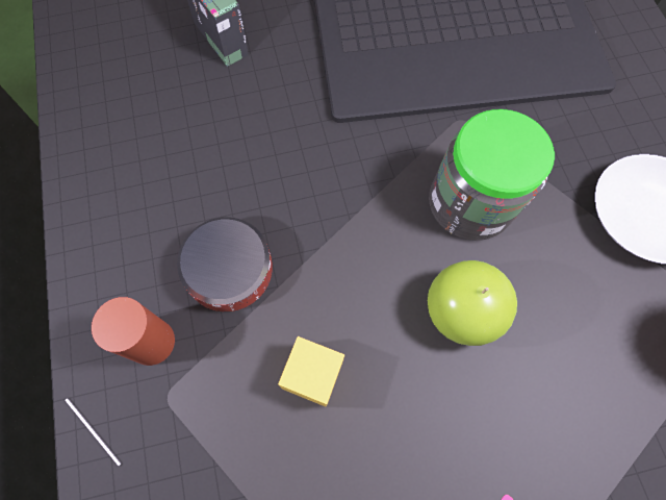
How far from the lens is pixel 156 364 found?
44.4cm

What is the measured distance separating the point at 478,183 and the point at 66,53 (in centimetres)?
49.2

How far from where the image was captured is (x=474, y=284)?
408 mm

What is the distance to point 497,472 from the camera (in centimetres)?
42.2

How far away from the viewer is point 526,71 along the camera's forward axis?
1.817ft

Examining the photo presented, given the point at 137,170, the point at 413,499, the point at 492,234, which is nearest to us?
the point at 413,499

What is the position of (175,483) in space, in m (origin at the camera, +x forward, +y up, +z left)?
(0.411, -0.197, 0.133)

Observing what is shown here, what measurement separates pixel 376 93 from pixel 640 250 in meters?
0.30

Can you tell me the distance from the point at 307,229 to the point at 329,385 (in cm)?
16.2

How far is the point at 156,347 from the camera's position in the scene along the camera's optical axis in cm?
41.1

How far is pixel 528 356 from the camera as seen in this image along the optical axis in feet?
1.50

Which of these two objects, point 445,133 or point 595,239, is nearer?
point 595,239

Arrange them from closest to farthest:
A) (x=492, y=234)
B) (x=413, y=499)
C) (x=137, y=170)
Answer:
1. (x=413, y=499)
2. (x=492, y=234)
3. (x=137, y=170)

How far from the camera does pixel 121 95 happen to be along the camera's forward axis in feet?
1.79

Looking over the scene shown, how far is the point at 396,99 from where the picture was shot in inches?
21.16

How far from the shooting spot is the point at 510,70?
0.55 metres

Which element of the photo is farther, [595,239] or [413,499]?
[595,239]

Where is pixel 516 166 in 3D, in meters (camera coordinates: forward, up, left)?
(0.407, 0.067, -0.147)

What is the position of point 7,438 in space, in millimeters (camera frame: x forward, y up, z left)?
(569, -224, 387)

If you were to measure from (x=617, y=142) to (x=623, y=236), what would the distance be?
11.2cm

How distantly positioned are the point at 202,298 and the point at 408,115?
293mm

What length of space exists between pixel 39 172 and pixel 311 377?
0.67 metres
